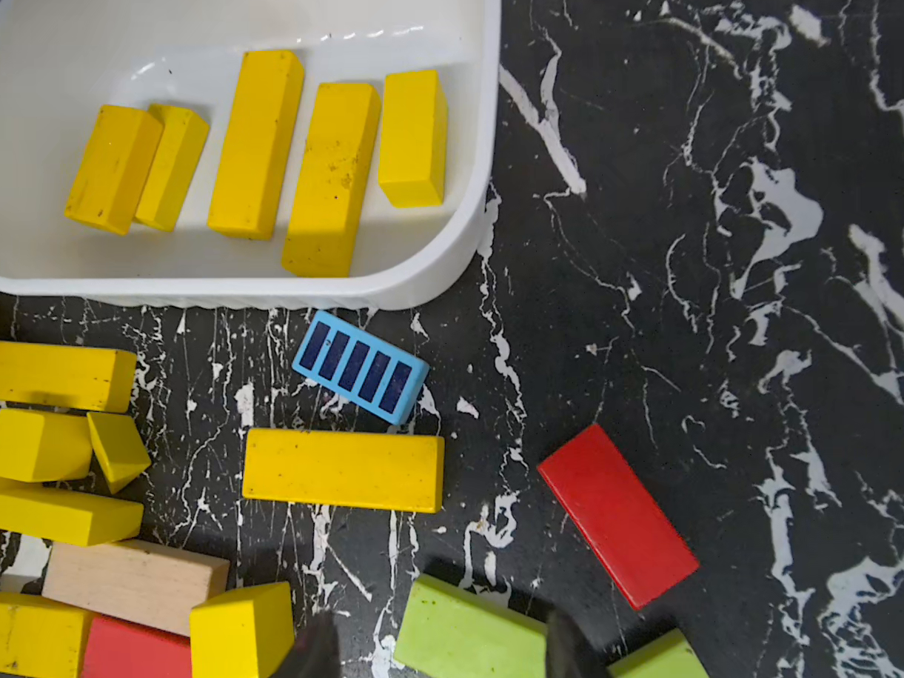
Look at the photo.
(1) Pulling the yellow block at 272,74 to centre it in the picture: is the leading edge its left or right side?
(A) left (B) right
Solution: B
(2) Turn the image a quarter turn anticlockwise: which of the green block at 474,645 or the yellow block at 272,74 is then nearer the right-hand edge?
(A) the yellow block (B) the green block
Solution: B
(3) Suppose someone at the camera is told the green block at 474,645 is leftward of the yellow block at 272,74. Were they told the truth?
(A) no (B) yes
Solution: A
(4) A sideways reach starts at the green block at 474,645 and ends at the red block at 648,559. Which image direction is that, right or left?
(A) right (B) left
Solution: A
